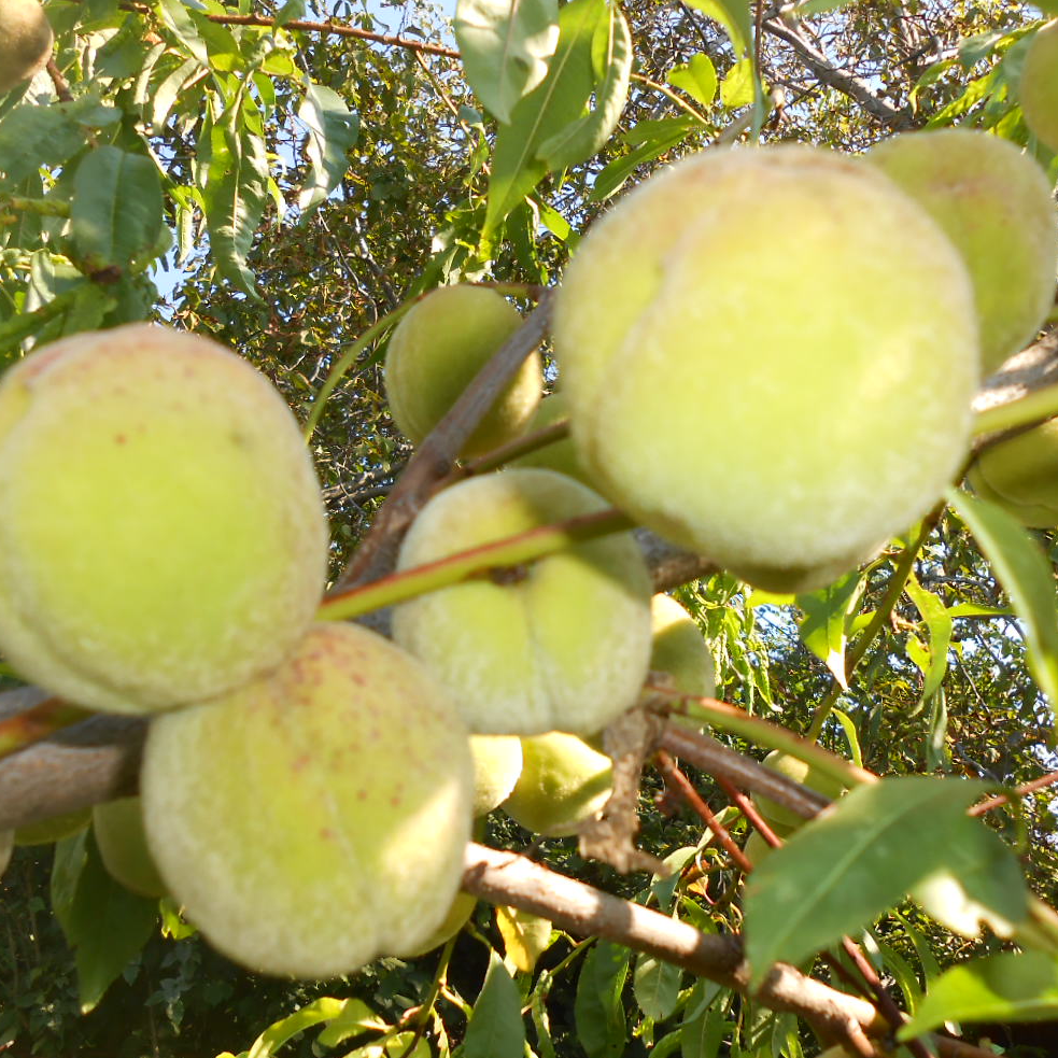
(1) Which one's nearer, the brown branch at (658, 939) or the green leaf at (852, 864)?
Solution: The green leaf
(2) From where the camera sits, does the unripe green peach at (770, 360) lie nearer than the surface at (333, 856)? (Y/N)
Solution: Y
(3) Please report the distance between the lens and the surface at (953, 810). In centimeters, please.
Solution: 20.5 cm
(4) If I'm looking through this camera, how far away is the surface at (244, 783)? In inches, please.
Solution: 7.9 in
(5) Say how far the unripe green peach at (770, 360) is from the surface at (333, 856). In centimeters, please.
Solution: 9.5 cm
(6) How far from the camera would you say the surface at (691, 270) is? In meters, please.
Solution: 0.181 m
